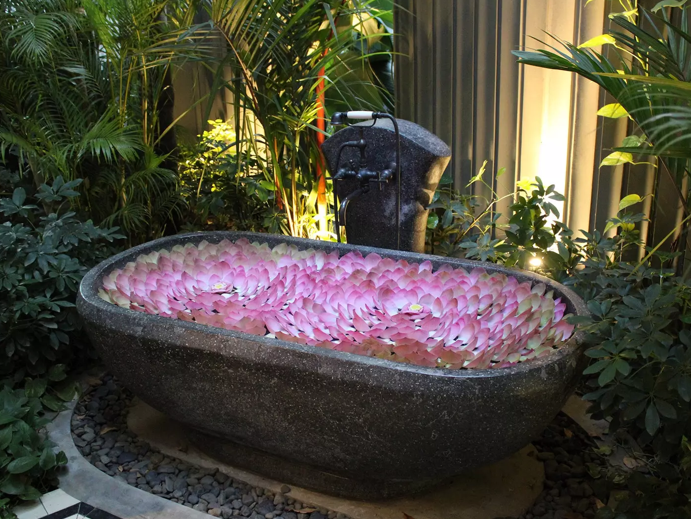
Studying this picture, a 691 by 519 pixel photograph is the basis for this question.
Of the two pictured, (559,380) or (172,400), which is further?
(172,400)

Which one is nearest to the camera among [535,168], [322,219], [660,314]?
[660,314]

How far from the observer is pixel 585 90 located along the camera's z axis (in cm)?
223

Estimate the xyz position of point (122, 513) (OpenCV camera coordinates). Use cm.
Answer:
(-65, 73, 181)

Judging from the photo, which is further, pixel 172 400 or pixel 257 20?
pixel 257 20

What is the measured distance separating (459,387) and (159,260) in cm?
135

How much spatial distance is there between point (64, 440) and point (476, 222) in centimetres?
183

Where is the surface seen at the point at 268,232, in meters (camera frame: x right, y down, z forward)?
(-0.40, -0.14, 3.25)

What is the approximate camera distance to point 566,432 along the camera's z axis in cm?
213

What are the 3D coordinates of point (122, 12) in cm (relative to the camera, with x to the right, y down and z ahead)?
(-99, -109, 276)

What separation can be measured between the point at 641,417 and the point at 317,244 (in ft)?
4.16

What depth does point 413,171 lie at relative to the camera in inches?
97.5

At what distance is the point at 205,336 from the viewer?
5.54 feet

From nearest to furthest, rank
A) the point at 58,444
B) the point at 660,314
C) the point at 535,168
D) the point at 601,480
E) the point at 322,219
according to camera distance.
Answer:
the point at 660,314 → the point at 601,480 → the point at 58,444 → the point at 535,168 → the point at 322,219

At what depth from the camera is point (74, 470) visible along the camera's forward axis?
2.01 metres

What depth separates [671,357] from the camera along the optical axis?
1.46 m

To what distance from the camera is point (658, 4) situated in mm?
1527

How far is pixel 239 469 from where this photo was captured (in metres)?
2.03

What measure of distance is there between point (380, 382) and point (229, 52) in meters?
1.80

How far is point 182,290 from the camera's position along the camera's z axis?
2.12m

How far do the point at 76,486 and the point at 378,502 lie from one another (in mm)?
936

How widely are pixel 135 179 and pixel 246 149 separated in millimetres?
688

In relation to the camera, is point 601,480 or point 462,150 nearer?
point 601,480
